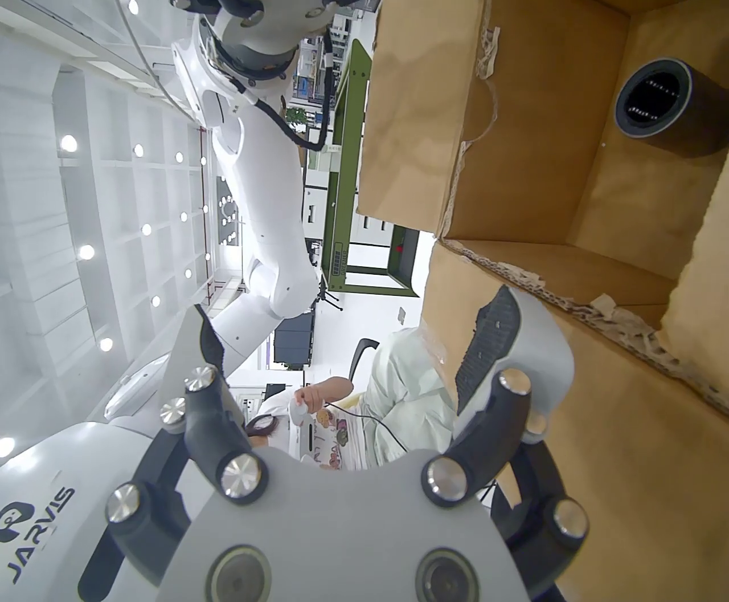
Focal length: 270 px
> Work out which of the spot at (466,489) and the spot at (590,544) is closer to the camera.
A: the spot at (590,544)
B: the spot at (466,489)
B
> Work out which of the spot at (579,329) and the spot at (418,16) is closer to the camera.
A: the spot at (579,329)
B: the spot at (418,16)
A
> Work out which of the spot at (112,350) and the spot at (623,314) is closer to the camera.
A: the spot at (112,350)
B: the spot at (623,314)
B
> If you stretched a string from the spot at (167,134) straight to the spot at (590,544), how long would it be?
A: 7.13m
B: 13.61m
A
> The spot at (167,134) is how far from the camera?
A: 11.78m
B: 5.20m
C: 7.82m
B
